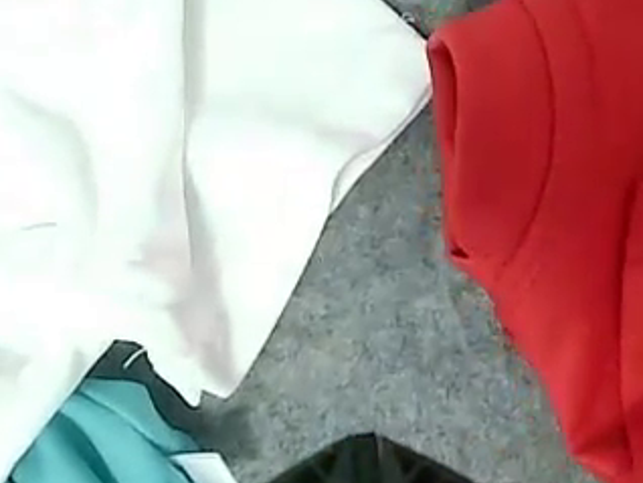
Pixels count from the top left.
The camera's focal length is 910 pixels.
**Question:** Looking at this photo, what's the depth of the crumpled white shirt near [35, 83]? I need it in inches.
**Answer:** 7.6 inches

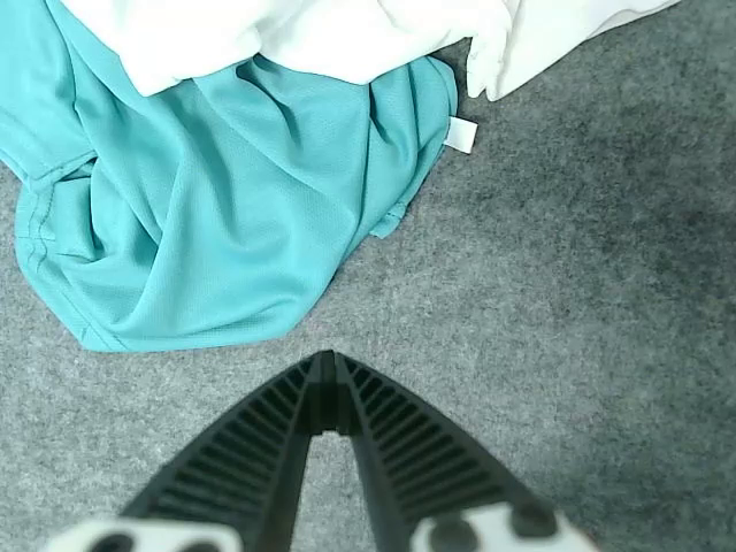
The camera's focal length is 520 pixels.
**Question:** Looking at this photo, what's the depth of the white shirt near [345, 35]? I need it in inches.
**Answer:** 7.7 inches

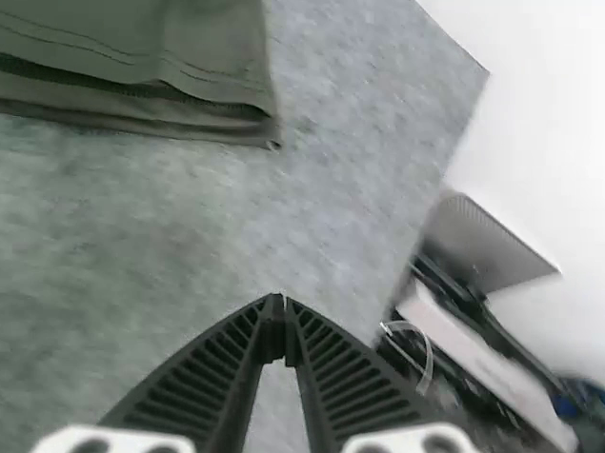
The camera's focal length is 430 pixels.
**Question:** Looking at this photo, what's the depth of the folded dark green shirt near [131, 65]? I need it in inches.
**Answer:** 7.5 inches

